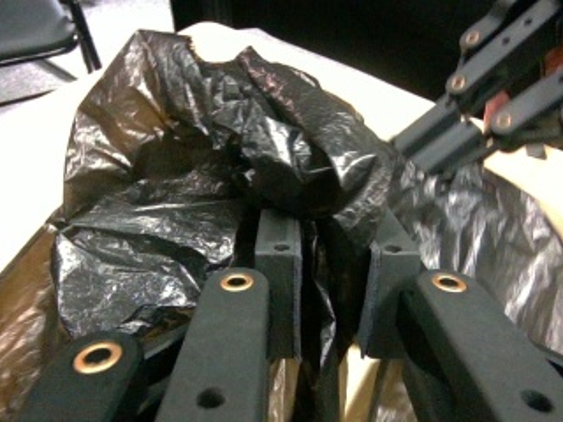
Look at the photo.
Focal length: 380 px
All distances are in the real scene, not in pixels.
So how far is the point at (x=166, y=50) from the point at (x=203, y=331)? 4.1 inches.
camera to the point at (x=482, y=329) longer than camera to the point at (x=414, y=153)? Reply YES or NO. NO.
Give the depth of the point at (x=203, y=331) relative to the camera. 2.4 inches.
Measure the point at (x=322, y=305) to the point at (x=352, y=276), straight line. 0.5 inches.
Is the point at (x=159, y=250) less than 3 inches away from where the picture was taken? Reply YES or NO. NO.
